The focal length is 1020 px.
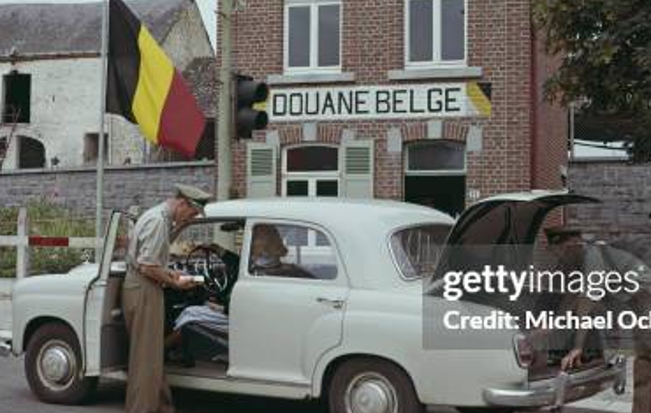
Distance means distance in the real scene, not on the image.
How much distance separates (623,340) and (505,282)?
4.44 metres

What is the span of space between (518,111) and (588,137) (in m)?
14.6

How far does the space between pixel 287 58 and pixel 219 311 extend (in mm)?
12341

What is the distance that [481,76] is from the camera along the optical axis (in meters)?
18.5

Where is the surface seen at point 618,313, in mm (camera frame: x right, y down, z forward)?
(2042, 747, 7152)

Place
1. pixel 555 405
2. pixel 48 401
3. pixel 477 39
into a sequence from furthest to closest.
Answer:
pixel 477 39, pixel 48 401, pixel 555 405

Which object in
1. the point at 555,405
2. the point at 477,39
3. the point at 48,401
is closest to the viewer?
the point at 555,405

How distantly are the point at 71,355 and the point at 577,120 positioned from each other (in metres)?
20.8

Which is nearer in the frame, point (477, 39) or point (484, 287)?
point (484, 287)

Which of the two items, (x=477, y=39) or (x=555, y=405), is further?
(x=477, y=39)

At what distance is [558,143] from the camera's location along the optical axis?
2236cm

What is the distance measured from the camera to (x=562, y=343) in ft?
23.9

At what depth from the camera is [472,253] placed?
715 centimetres

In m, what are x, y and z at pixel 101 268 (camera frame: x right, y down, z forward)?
(-1.73, 0.47, 7.90)

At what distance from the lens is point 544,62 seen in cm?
2033

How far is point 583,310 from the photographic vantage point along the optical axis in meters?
7.01

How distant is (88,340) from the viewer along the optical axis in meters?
7.80

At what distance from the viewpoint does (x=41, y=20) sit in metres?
33.0

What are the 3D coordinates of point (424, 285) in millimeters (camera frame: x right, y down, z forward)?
(681, 542, 7030)

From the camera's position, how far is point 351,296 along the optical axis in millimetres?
7094

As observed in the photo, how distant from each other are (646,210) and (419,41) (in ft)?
19.5

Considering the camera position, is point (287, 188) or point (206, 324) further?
point (287, 188)

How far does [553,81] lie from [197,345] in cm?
550
